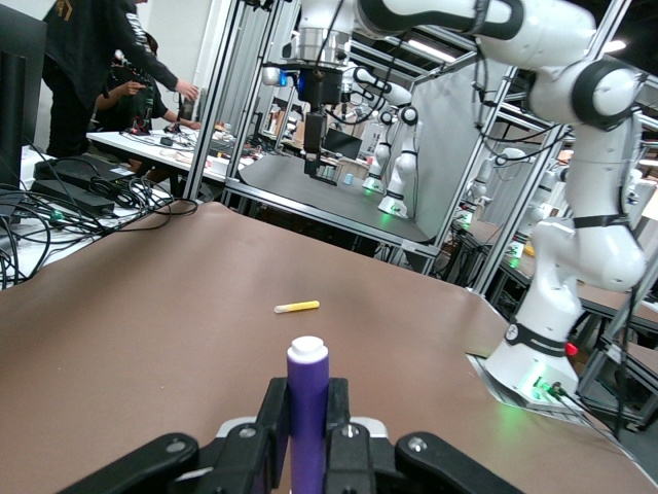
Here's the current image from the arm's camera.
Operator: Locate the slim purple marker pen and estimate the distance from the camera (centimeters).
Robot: <305, 408>, 14.9 cm
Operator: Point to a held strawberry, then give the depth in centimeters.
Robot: This image doesn't seem to have a held strawberry in it.
